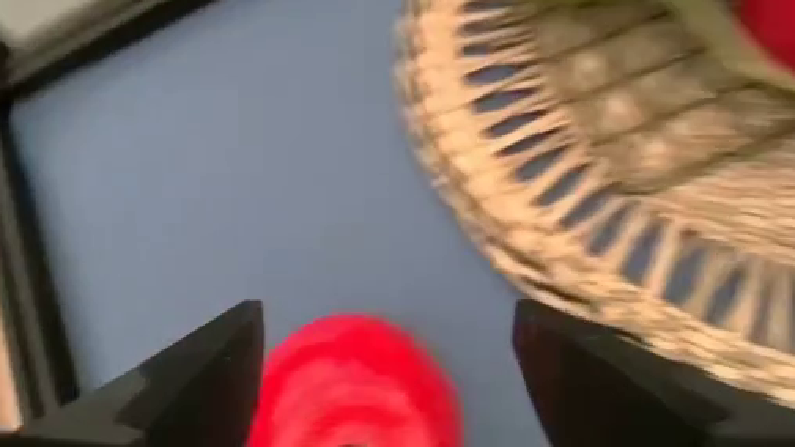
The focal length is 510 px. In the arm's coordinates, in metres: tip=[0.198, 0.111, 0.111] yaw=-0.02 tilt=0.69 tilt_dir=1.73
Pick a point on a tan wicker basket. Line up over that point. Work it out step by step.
Tan wicker basket: pixel (638, 175)
Spot straight below the gripper: (400, 351)
Gap right in the picture ≈ 0.103 m
Gap up in the picture ≈ 0.077 m
Picture right, in the arm's axes = (cos(yaw), sin(yaw)) = (cos(-0.02), sin(-0.02)) = (1.000, -0.020)
Picture up, in the arm's axes = (-sin(yaw), cos(yaw)) = (0.020, 1.000)
Move = gap right × picture right + gap up × picture up = 0.103 × (1.000, -0.020) + 0.077 × (0.020, 1.000) = (0.105, 0.075) m
Target = tip + move = (0.198, 0.111) + (0.105, 0.075) = (0.303, 0.186) m
Distance to move = √(0.105² + 0.075²) = 0.129 m
Lined up before moving (within 0.02 m)? 0.129 ≥ 0.02, so no
